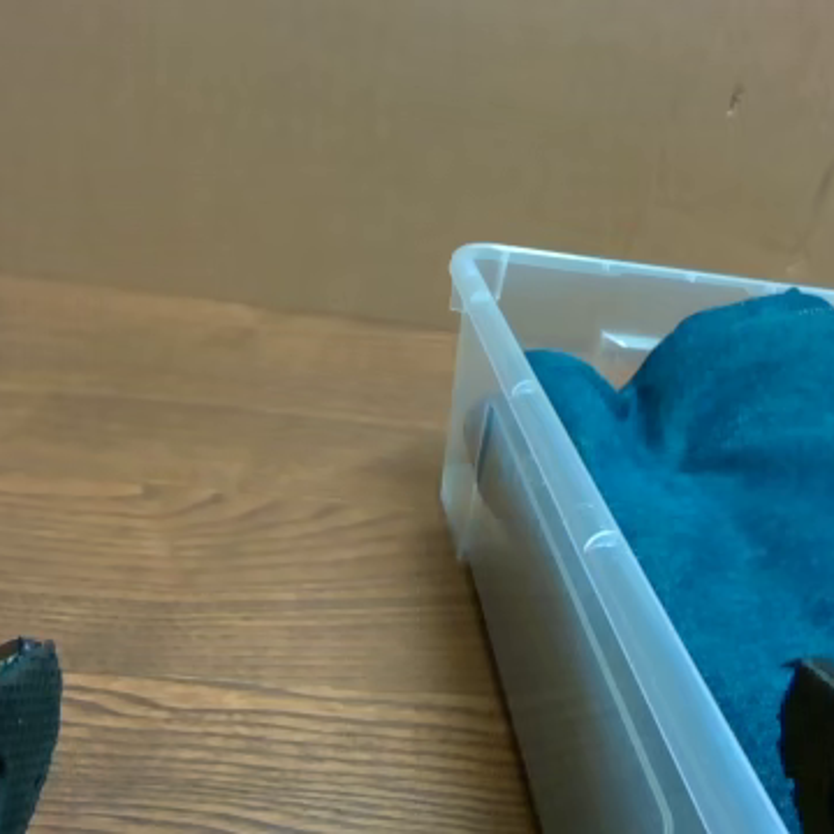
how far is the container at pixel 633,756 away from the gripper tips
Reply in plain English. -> The separation between the fingertips and the container at pixel 633,756 measures 99 millimeters.
